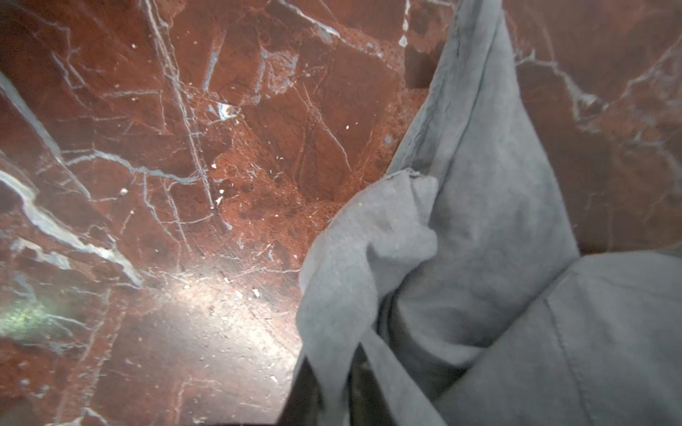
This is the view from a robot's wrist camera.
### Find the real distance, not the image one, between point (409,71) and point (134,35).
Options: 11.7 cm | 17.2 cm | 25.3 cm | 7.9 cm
17.2 cm

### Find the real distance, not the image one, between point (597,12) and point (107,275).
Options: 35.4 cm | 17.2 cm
35.4 cm

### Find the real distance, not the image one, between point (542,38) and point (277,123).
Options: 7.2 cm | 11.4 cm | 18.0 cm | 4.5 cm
18.0 cm

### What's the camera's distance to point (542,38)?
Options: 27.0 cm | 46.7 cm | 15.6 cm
15.6 cm

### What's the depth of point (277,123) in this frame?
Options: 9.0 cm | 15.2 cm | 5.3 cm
15.2 cm

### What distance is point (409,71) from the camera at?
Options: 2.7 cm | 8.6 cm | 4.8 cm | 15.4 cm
15.4 cm

